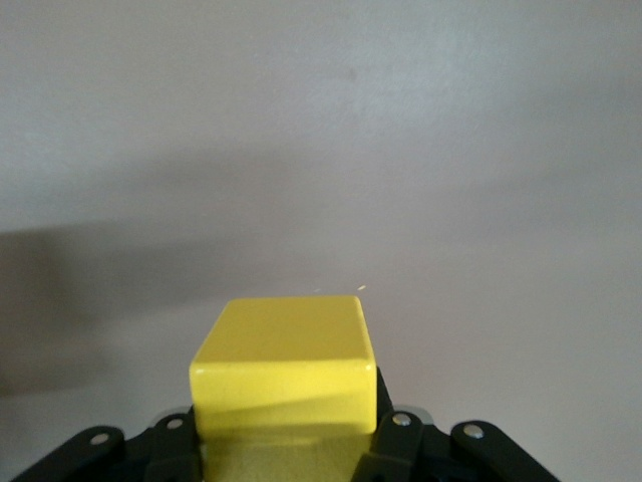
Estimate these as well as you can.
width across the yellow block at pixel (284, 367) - 5.0 cm
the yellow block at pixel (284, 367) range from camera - 10.2 cm
